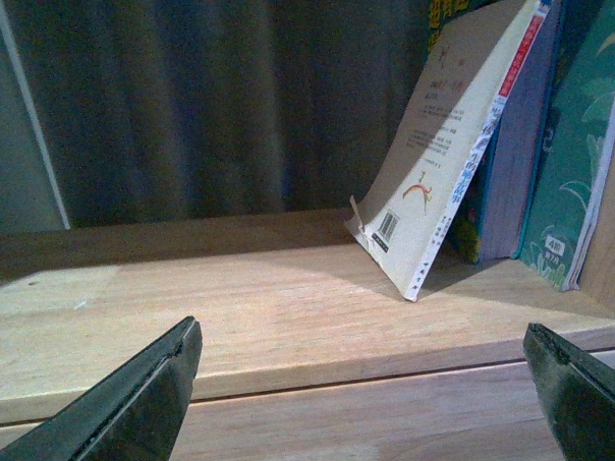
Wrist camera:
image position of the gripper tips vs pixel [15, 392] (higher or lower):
higher
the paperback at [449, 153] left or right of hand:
right
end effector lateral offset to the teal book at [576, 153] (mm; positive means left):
-161
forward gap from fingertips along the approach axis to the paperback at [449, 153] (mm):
199
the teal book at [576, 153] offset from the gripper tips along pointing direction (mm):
190
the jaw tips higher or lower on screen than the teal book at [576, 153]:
lower
